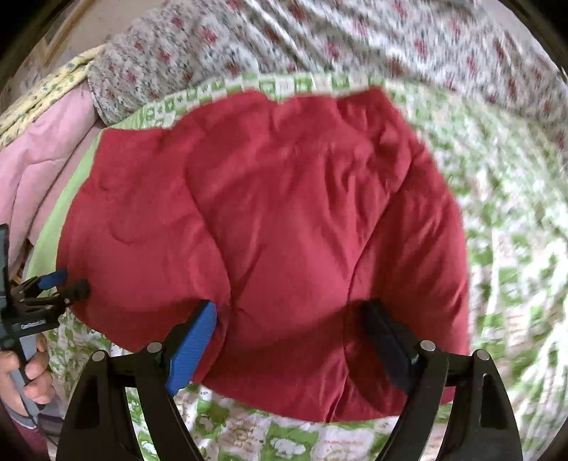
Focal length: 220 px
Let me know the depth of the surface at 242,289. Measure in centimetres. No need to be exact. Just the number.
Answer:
11
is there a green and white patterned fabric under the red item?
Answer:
Yes, there is.
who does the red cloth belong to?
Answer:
Can't tell from the photo who owns it.
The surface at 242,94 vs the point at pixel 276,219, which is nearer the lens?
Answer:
point at pixel 276,219
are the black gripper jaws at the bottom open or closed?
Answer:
Open, spread apart.
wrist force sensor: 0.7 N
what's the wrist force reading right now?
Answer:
The wrist force sensor reads 0.7 N.
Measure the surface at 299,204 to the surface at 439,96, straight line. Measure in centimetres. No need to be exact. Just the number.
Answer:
48
